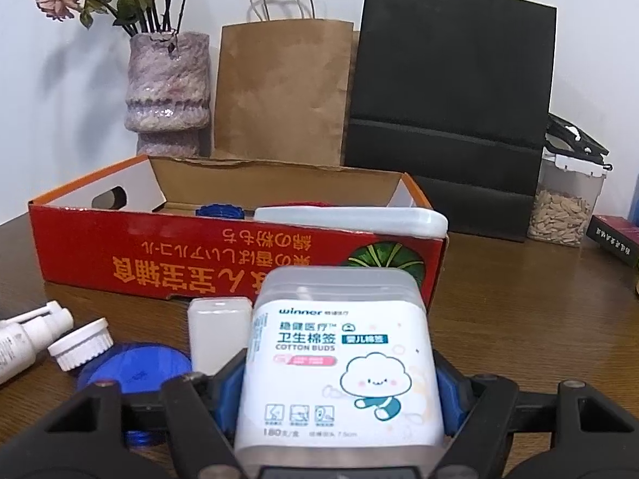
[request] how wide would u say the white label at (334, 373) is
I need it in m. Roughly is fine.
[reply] 0.05 m
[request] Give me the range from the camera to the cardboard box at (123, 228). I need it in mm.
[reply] 259 mm
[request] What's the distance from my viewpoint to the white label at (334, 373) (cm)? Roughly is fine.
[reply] 11 cm
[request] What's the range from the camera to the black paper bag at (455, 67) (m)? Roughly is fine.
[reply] 0.45 m
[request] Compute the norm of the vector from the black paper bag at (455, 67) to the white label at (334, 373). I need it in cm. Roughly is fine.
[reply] 46 cm
